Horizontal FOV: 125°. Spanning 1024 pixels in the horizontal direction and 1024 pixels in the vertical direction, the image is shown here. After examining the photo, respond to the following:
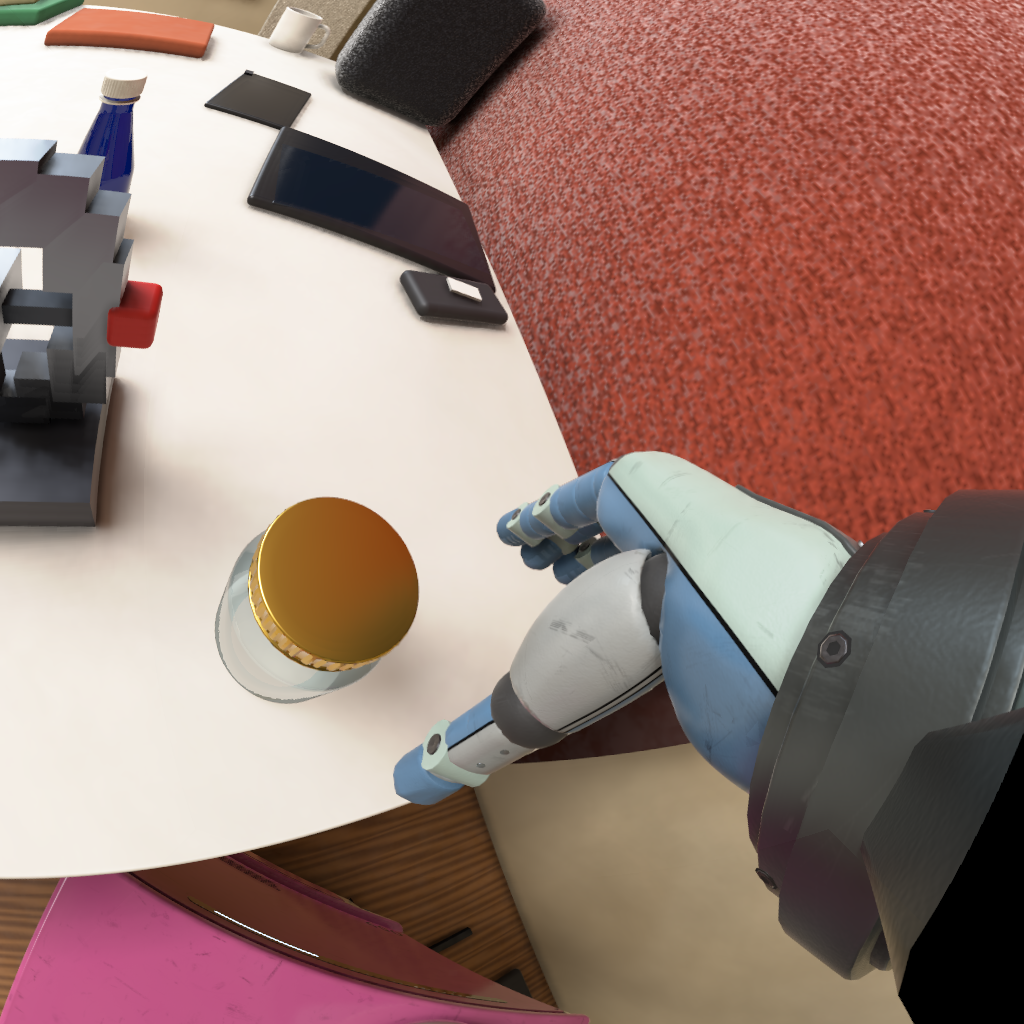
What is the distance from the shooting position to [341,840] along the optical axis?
747mm

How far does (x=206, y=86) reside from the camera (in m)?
0.36

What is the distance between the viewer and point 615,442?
51.1cm

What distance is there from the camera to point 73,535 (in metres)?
0.16

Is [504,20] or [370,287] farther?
[504,20]

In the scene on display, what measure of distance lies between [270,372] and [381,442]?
0.10 metres

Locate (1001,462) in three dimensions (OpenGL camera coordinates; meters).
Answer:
(0.388, 0.039, -0.224)

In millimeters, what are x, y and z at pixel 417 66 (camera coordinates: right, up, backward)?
(-175, 826, -578)

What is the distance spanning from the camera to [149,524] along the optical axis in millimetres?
196

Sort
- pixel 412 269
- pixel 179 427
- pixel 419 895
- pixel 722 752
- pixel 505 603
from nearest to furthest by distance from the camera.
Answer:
1. pixel 722 752
2. pixel 179 427
3. pixel 505 603
4. pixel 412 269
5. pixel 419 895

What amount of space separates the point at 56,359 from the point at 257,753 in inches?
8.03

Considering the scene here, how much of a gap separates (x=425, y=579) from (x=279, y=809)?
0.17 meters

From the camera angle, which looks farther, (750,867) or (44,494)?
(750,867)

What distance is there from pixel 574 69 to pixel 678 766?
3.780 feet

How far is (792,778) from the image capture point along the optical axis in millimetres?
35

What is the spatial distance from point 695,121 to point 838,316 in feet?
1.05

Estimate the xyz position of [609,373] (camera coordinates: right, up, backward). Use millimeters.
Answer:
(112, 159, -516)

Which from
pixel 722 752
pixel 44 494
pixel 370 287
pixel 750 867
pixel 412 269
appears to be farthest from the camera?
pixel 750 867

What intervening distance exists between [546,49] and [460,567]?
0.95 meters

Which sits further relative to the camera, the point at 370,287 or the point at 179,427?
the point at 370,287

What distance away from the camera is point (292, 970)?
0.20 metres

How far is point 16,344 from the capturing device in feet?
0.46

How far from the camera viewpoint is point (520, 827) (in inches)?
34.54
